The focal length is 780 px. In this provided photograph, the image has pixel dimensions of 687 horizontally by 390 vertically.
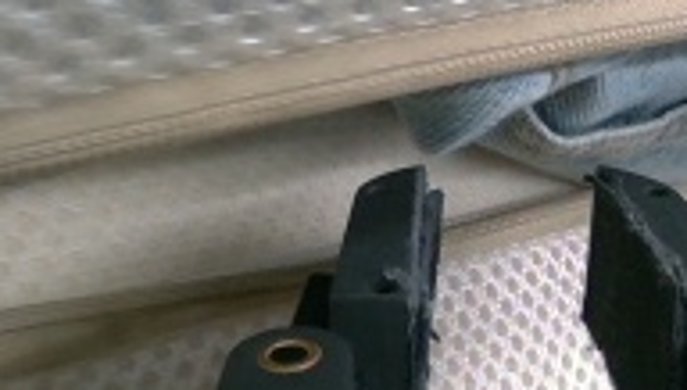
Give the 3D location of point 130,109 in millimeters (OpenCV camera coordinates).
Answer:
(-26, -11, 101)

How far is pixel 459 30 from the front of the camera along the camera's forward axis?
0.358 feet

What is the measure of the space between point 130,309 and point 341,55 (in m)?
0.042

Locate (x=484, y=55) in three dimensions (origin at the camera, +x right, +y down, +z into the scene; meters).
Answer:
(0.020, -0.020, 0.109)

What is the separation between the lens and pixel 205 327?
0.349 ft

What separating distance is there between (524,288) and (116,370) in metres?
0.078

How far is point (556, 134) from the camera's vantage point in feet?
0.455

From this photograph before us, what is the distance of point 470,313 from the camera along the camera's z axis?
0.140 meters

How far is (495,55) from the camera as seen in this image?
110mm

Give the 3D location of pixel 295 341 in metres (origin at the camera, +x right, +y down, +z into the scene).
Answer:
(-0.004, 0.014, 0.073)

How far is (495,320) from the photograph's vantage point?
14.2 cm

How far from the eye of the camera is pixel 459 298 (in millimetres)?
140

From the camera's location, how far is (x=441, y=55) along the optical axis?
10.8 centimetres

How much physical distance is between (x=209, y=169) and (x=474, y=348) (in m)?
0.057

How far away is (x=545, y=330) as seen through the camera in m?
0.146
